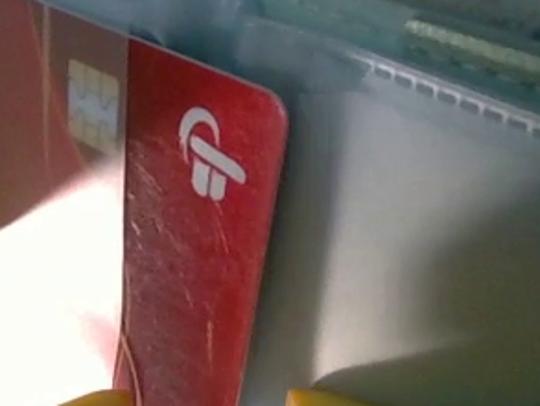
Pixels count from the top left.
which is nearer, the surface at column 487, row 377 or the surface at column 21, row 344 Answer: Closer: the surface at column 487, row 377
How far away does the surface at column 358, row 13 sit from the point where this was shot? Answer: The camera is 7.1 centimetres from the surface at column 358, row 13.
How far does the camera sit from the surface at column 373, row 120? Answer: Looks like 7.1 centimetres.
Measure how far the surface at column 358, row 13 and the surface at column 21, row 344 are from each other. Answer: Somewhere around 9.0 centimetres.
Tell me which of the surface at column 362, row 15 and the surface at column 43, row 342 is more distant from the lens. Answer: The more distant is the surface at column 43, row 342.
Estimate the distance between the camera and the surface at column 43, row 83. Answer: That's 9.2 centimetres.
